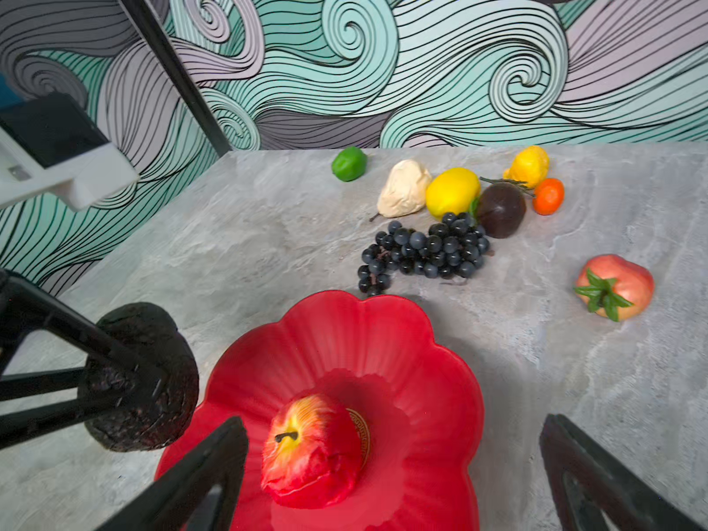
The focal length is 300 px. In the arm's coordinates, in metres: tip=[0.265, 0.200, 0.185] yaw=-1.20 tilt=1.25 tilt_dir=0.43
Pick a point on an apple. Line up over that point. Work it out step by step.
Apple: pixel (312, 449)
Going straight down, the gripper lands at: (432, 511)
Gap right in the image ≈ -0.076 m
Gap up in the image ≈ 0.028 m
Image right, in the arm's axes = (cos(yaw), sin(yaw)) = (cos(-1.20), sin(-1.20)) = (0.362, -0.932)
Image up, in the arm's axes = (-sin(yaw), cos(yaw)) = (0.932, 0.362)
Move = gap right · image right + gap up · image up = -0.076 · (0.362, -0.932) + 0.028 · (0.932, 0.362) = (-0.001, 0.081) m
Goal = tip + move = (0.265, 0.200) + (-0.001, 0.081) = (0.264, 0.281) m
Length of the move = √((-0.001)² + 0.081²) = 0.081 m
Lined up before the move (within 0.02 m)? 0.081 ≥ 0.02, so no
